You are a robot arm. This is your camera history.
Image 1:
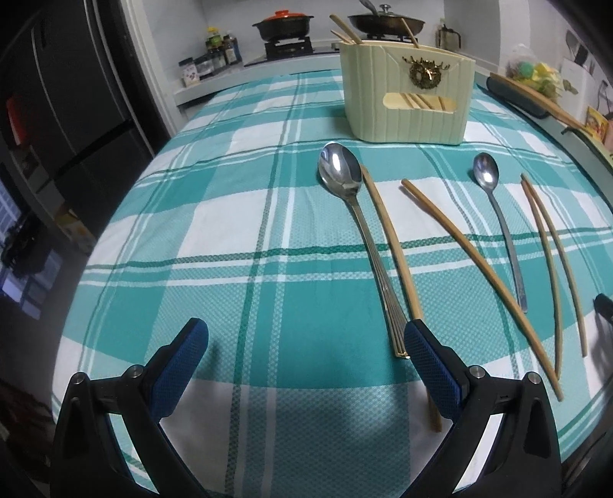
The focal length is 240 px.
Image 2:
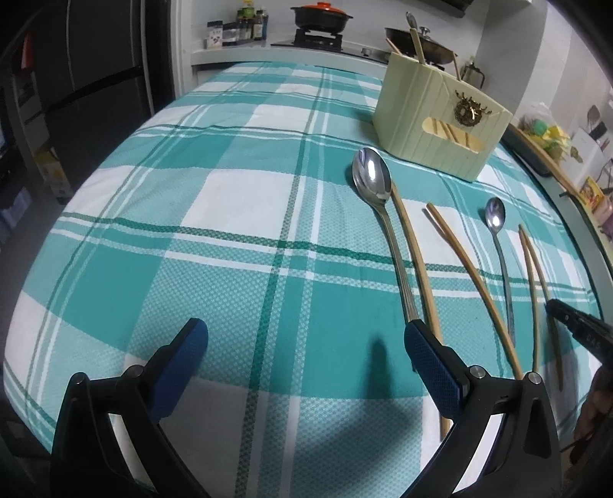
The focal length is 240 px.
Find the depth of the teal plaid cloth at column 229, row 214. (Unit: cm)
17.2 cm

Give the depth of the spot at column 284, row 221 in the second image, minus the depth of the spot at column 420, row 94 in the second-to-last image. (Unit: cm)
-2.7 cm

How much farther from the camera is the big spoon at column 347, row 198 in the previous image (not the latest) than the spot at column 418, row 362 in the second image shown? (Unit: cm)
10.8 cm

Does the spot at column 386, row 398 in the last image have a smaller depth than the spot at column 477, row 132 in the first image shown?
yes

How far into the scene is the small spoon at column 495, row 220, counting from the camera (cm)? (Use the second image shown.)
20.3 cm

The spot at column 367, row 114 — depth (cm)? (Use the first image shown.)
23.0 cm

